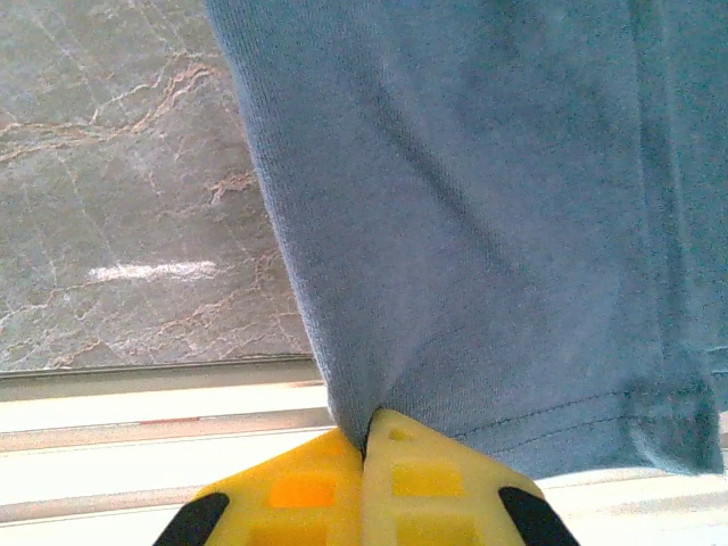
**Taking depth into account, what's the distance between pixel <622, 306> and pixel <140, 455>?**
173 mm

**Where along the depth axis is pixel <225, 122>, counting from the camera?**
118 mm

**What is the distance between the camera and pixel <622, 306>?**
152 mm

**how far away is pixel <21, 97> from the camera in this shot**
109 mm

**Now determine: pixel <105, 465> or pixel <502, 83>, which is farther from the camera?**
Pixel <105, 465>

